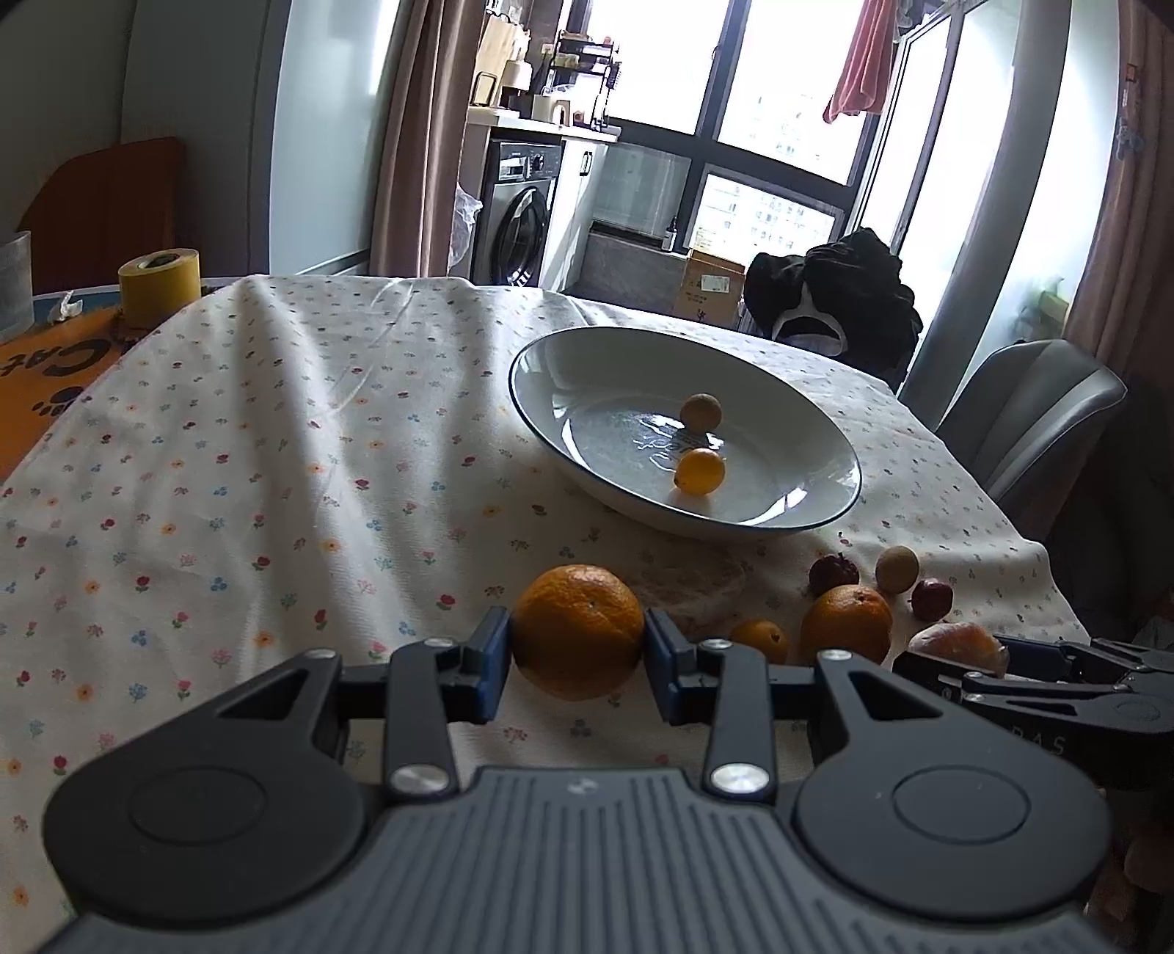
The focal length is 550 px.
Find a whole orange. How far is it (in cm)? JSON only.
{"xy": [578, 630], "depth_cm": 12.4}
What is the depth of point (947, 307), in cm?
104.7
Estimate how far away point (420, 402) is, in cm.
30.8
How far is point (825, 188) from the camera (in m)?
2.19
